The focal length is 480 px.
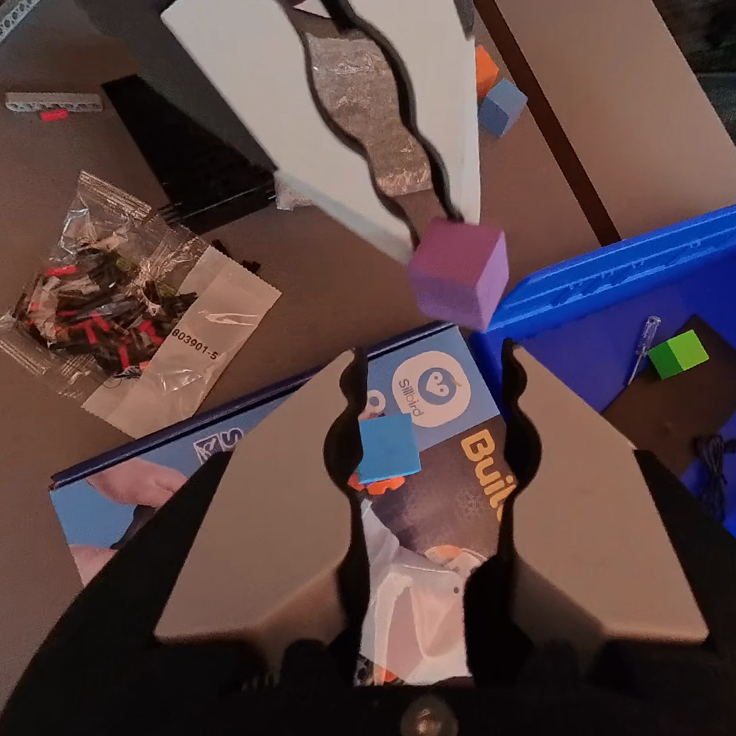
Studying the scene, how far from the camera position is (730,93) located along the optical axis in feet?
4.476

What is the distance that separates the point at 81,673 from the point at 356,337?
0.282 meters

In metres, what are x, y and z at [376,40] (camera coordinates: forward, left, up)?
(0.133, -0.004, 0.086)

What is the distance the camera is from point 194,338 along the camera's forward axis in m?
0.319

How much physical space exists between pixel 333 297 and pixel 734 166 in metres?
0.381

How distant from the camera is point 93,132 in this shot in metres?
0.363

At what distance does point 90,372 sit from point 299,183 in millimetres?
228

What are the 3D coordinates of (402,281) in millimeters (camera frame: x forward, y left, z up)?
(348, -29, 62)

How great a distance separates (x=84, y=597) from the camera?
7.0cm

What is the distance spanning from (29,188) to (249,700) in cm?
38.8

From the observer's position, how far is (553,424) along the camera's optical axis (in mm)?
94

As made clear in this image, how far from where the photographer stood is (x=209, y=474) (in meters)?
0.091

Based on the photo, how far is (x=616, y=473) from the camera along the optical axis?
0.264 ft

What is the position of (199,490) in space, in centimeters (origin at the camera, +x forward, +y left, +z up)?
(8.7, 2.8, -2.2)

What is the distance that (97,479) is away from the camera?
24.8 cm

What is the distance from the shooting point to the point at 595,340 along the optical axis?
34.1 centimetres
